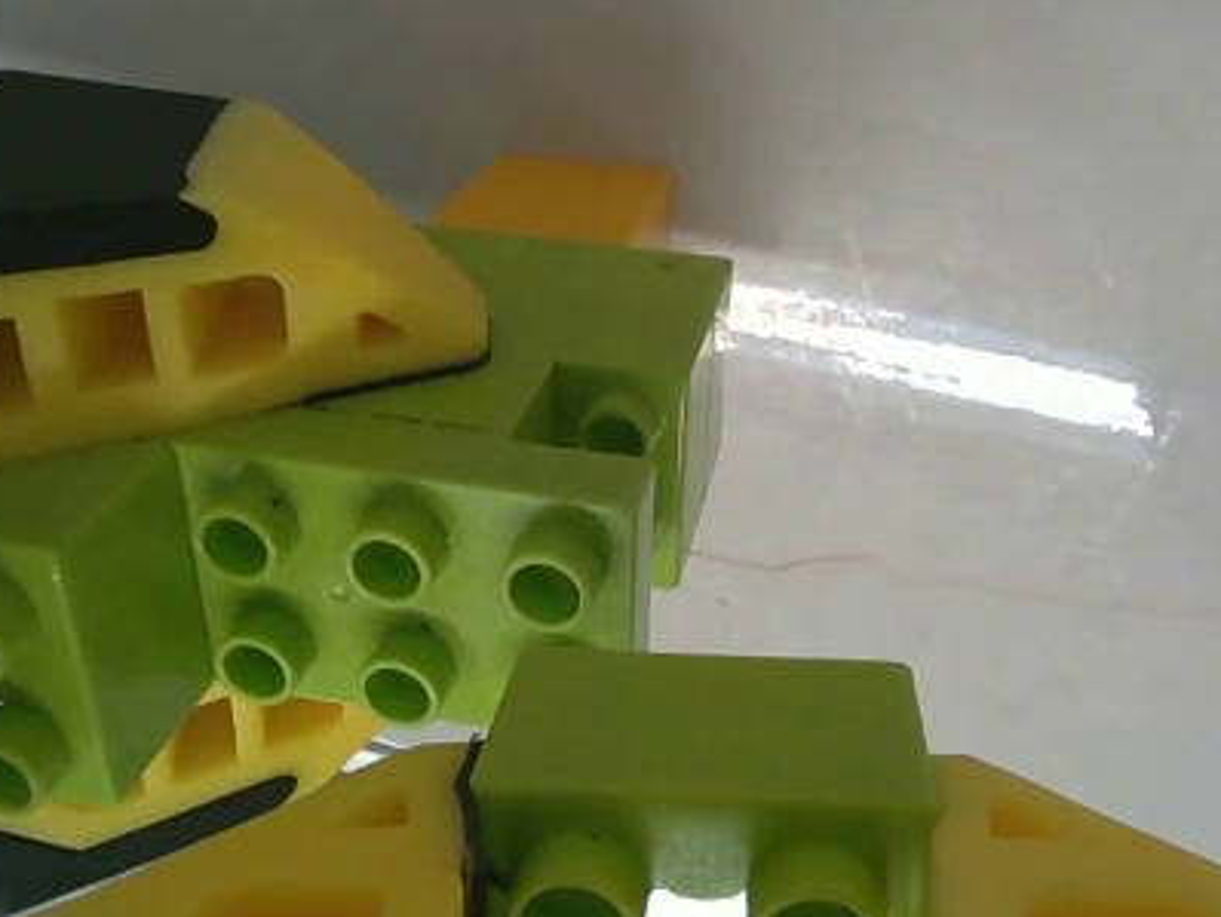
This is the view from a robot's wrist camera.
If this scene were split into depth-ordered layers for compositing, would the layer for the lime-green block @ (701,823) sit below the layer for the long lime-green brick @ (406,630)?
no
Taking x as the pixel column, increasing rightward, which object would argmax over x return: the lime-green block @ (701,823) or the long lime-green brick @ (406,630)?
the lime-green block
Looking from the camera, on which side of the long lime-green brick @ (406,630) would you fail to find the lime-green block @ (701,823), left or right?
left
